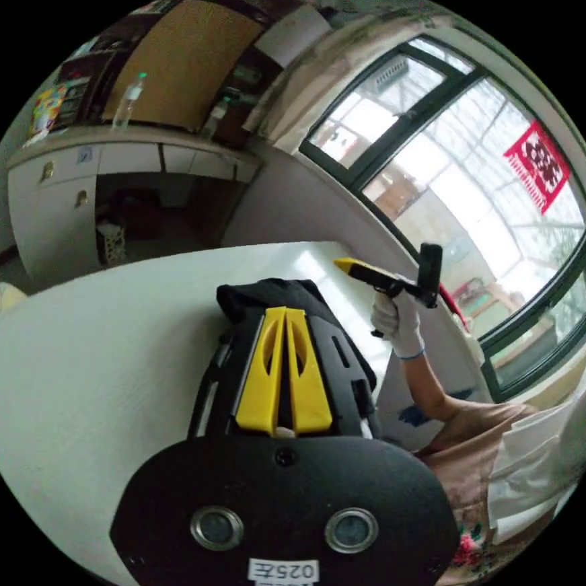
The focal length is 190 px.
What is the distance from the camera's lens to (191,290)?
0.804 ft

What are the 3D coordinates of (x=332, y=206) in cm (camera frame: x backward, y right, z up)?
(-107.9, 23.6, 52.9)

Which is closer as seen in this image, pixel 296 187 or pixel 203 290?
pixel 203 290

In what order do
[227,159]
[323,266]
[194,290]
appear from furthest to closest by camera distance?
[227,159]
[323,266]
[194,290]

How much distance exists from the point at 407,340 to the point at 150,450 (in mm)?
398

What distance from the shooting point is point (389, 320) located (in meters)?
0.291

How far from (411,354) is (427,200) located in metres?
1.283

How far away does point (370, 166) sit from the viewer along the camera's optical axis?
1121mm

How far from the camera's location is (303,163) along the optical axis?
1.068 m

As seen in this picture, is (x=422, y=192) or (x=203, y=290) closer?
(x=203, y=290)

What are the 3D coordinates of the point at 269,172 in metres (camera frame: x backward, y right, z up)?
(-1.200, -0.167, 0.866)

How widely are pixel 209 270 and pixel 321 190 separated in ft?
3.406

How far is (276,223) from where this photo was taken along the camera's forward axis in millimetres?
1296

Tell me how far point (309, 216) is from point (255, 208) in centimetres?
45.6

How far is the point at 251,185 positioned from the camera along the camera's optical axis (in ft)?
4.258

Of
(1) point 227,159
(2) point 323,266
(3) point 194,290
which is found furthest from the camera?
(1) point 227,159

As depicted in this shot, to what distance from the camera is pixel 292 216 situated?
122.5 cm

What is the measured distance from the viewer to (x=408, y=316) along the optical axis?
27.6cm

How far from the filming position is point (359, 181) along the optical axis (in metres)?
1.186

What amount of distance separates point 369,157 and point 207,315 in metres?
1.477

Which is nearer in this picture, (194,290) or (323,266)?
(194,290)

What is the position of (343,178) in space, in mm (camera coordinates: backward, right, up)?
(-1231, 368, 851)

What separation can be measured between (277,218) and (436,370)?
58.58 inches
